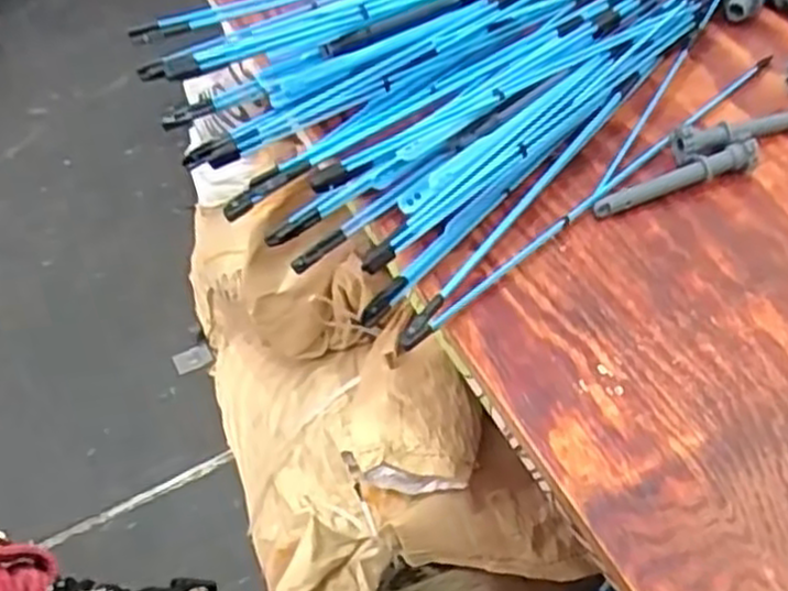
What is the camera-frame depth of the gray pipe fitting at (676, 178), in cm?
46.9
